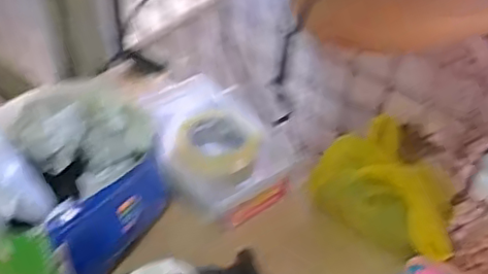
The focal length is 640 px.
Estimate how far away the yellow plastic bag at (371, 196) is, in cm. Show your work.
Opposite edges: (339, 136), (441, 261)
True size: about 20.5 cm
Apparent size = sqrt((441 - 339)^2 + (261 - 136)^2) = 161 px
Depth = focal length * true size / apparent size = 640 * 20.5 / 161 = 81.5 cm
